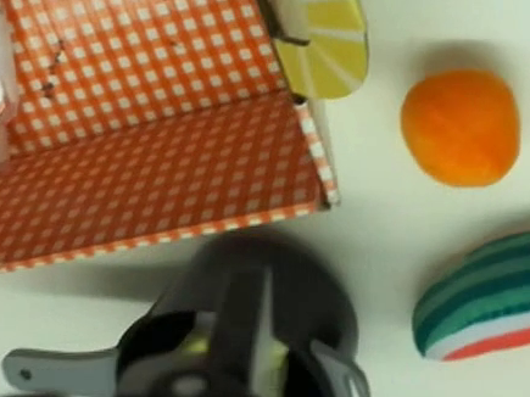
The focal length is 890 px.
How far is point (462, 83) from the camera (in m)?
0.398
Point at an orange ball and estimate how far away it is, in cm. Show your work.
Position in the image: (461, 127)
Opposite edges: (401, 129), (519, 129)
Size in pixels = 519 - 401 = 118 px
True size ~ 5.3 cm
Distance = focal length * true size / size in pixels = 890 * 5.3 / 118 = 40.0 cm
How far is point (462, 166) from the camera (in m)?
0.397
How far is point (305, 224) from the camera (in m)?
0.488
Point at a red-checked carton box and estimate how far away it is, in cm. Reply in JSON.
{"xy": [145, 191], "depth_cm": 40.1}
